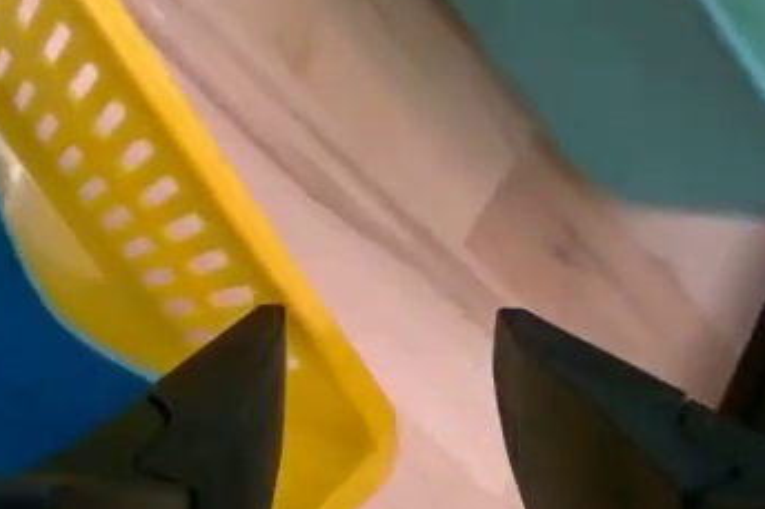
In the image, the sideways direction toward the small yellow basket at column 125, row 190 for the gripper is left.
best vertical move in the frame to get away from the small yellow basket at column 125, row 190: down
